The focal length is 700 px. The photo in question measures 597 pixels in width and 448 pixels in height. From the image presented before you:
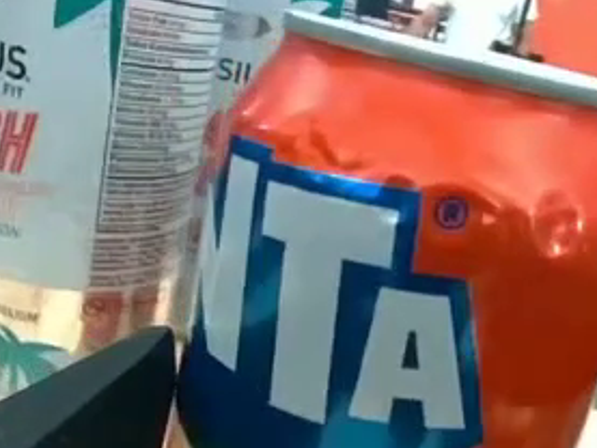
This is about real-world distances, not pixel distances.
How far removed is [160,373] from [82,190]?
0.248ft

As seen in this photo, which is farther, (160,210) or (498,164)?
(160,210)

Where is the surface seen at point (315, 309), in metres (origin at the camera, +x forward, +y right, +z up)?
(0.083, 0.002, -0.010)

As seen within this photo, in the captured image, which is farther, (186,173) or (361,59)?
(186,173)

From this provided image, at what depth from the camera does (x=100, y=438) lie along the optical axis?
0.081 metres

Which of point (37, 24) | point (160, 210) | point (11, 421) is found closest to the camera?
point (11, 421)

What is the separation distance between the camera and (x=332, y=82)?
0.084m

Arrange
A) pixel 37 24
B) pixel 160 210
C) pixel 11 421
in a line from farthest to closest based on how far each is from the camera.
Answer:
pixel 160 210, pixel 37 24, pixel 11 421

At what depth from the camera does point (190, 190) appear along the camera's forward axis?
0.185 meters

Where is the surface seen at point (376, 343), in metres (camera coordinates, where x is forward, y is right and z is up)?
(0.082, 0.009, -0.014)

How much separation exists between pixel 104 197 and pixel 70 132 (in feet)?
0.054

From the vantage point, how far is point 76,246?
167 millimetres

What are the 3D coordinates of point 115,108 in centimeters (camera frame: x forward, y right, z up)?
(15.9, -4.0, 2.6)

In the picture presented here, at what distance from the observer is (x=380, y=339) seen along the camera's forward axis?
81mm

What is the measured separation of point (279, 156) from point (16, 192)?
0.101 m

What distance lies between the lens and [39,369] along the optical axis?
17.7 centimetres

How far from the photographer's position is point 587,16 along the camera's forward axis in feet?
14.172

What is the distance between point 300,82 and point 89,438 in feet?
0.157

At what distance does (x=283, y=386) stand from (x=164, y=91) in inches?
3.78

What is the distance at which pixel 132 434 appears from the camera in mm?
90

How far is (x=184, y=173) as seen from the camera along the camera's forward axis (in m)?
0.179
